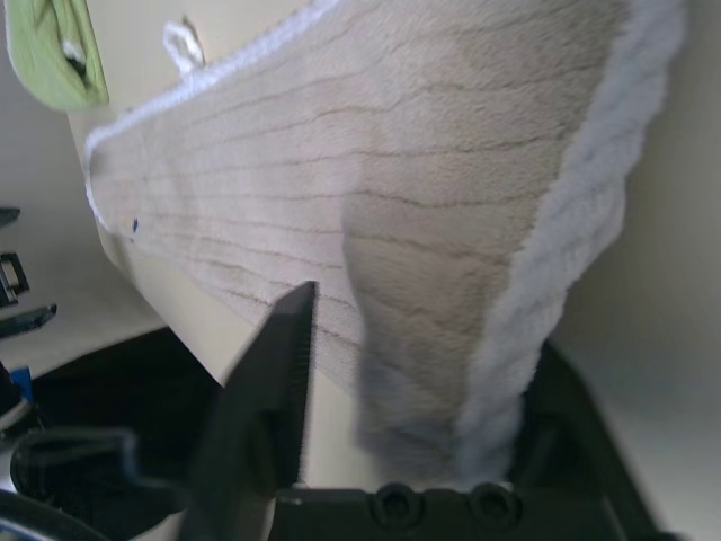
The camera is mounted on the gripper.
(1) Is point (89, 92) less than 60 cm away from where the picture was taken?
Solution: yes
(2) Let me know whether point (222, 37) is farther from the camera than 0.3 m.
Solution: no
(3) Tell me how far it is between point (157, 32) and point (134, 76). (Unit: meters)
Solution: Just about 0.074 m.
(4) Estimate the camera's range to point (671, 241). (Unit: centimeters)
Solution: That's 9.6 cm.
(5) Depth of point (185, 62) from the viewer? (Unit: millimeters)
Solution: 256 mm.
